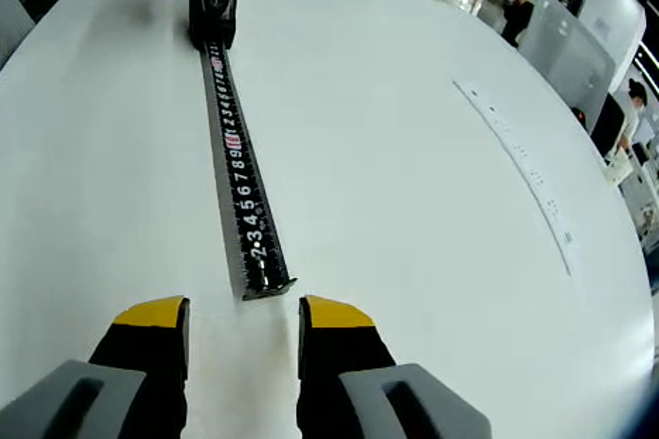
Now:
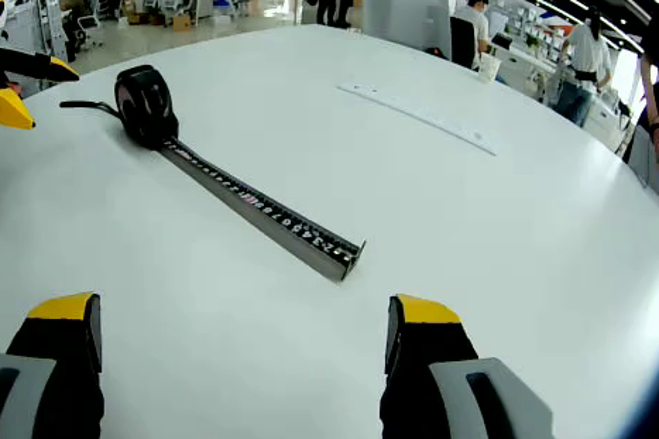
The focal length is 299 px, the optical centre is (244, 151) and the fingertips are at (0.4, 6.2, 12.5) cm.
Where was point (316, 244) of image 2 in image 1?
[248, 239]
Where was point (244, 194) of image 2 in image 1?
[233, 133]
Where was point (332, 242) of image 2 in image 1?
[268, 248]
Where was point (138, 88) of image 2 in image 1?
out of view
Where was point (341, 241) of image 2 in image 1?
[278, 255]
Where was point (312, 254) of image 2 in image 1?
[235, 249]
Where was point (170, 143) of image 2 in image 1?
[215, 48]
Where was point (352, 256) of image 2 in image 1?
[272, 284]
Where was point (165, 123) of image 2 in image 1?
[216, 25]
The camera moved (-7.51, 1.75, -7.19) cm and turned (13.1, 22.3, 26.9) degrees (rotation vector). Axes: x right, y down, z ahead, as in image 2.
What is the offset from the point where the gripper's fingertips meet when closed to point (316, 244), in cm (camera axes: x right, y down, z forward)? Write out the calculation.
Same point in image 1: (248, 239)
Lens distortion: small
Without the rotation = (248, 239) rotated by (-13.1, -22.3, -26.9) degrees = (190, 340)
Parallax in x = 190 - 316 = -126 px
Pixels from centre = 190 - 244 = -54 px
Depth = (focal length · move right - pixels from centre · move ahead) / parallax = (299 · (-7.51) - (-54) · (-7.19)) / (-126) = (-2245.49 - 388.26) / (-126) = -2633.75 / (-126) = 20.9 cm
Right of the camera ≈ 5.3 cm
Down from the camera ≈ 6.9 cm
From the fingertips = (right, down, depth) - fingertips = (5.3, 6.9, 20.9) - (0.4, 6.2, 12.5) = (4.9, 0.7, 8.4) cm
Between the fingers? no
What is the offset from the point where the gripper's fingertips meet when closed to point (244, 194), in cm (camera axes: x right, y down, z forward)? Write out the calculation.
Same point in image 1: (233, 133)
Lens distortion: small
Without the rotation = (233, 133) rotated by (-13.1, -22.3, -26.9) degrees = (120, 239)
Parallax in x = 120 - 244 = -124 px
Pixels from centre = 120 - 244 = -124 px
Depth = (focal length · move right - pixels from centre · move ahead) / parallax = (299 · (-7.51) - (-124) · (-7.19)) / (-124) = (-2245.49 - 891.56) / (-124) = -3137.05 / (-124) = 25.3 cm
Right of the camera = (x - centre x) · depth / focal length = (244 - 244) · 25.3 / 299 = 0.0 cm
Down from the camera = (y - centre y) · depth / focal length = (194 - 151) · 25.3 / 299 = 3.6 cm
From the fingertips = (right, down, depth) - fingertips = (0.0, 3.6, 25.3) - (0.4, 6.2, 12.5) = (-0.4, -2.6, 12.8) cm
Between the fingers? no
